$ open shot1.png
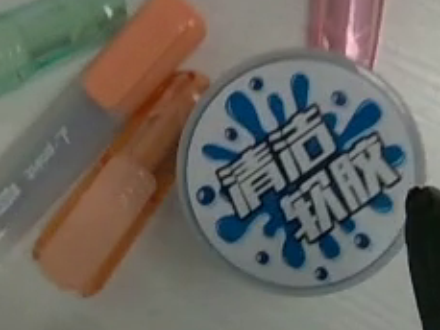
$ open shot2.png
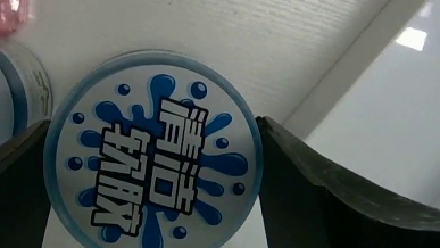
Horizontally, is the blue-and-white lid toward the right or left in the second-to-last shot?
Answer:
right
